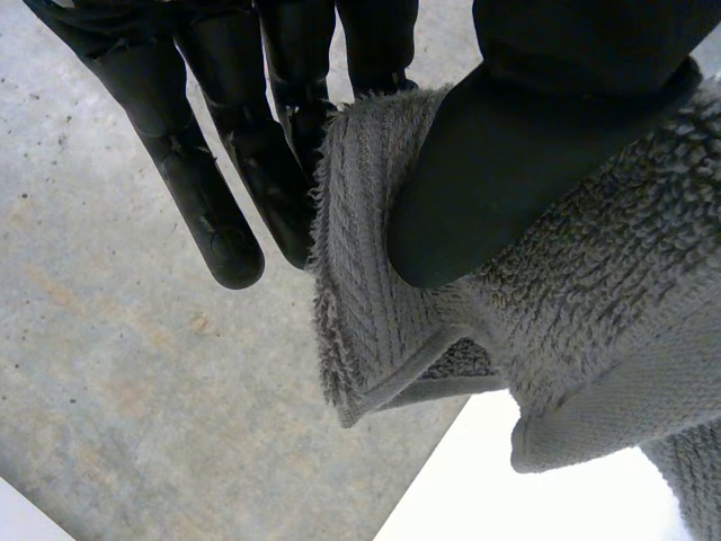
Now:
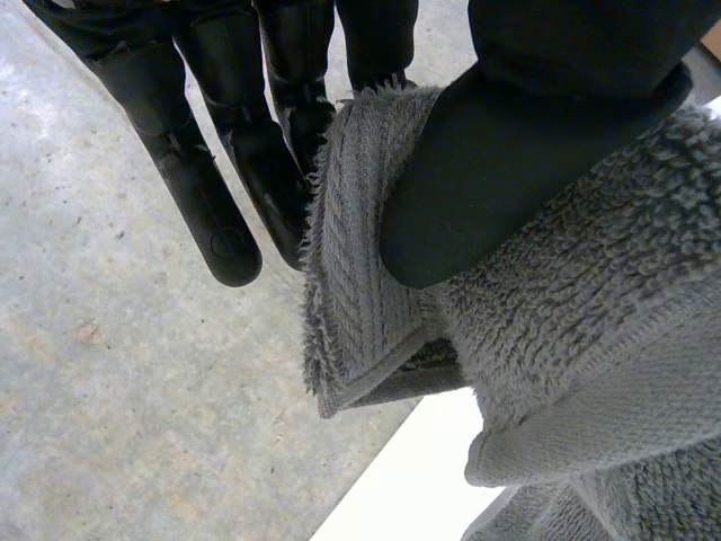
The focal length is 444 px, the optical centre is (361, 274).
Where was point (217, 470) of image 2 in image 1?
[324, 432]
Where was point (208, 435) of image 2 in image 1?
[312, 404]
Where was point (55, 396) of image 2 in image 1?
[183, 380]
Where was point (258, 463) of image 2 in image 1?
[357, 424]
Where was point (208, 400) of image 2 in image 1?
[307, 373]
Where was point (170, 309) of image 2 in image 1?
[264, 297]
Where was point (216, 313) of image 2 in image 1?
[304, 297]
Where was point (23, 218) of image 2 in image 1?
[130, 230]
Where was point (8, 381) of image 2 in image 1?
[144, 371]
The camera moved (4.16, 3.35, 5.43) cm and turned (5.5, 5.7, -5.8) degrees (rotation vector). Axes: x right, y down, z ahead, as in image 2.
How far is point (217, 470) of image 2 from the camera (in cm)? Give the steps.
Match in image 1: (324, 432)
Lens distortion: small
Without the rotation = (324, 432) rotated by (-5.5, -5.7, 5.8) degrees = (258, 478)
Disparity in x = 258 − 217 = 41 px
Pixels from centre = 258 − 361 = -103 px
Depth = (focal length × move right − pixels from centre × move ahead) ÷ disparity = (444 × 4.16 − (-103) × 5.43) ÷ 41 = (1847.04 − (-559.29)) ÷ 41 = 2406.33 ÷ 41 = 58.7 cm
